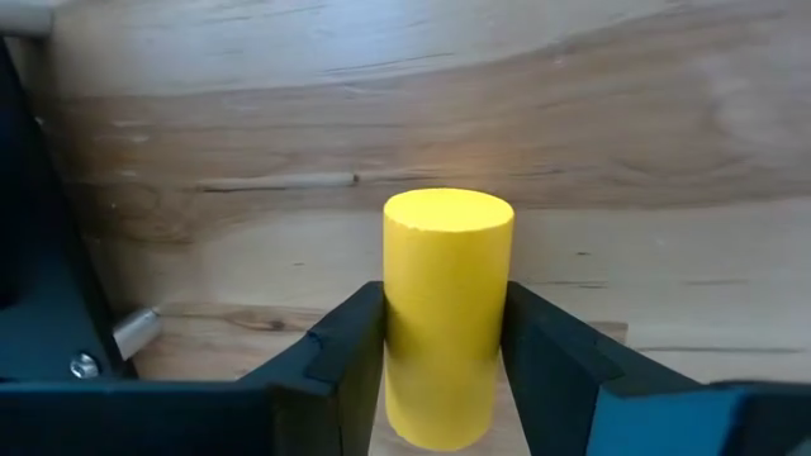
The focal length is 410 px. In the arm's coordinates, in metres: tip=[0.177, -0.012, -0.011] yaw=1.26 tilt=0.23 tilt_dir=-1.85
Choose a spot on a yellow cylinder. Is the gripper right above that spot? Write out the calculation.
Yellow cylinder: pixel (446, 223)
Spot straight below the gripper: (446, 303)
Offset right in the image ≈ 0.003 m
Offset up in the image ≈ 0.028 m
Image right, in the arm's axes = (cos(yaw), sin(yaw)) = (cos(1.26), sin(1.26)) = (0.306, 0.952)
Image up, in the arm's axes = (-sin(yaw), cos(yaw)) = (-0.952, 0.306)
Move = offset right × image right + offset up × image up = 0.003 × (0.306, 0.952) + 0.028 × (-0.952, 0.306) = (-0.026, 0.011) m
Goal = tip + move = (0.177, -0.012) + (-0.026, 0.011) = (0.151, -0.001) m
Distance to move = √((-0.026)² + 0.011²) = 0.028 m
Lined up (within 0.02 m)? 0.028 ≥ 0.02, so no
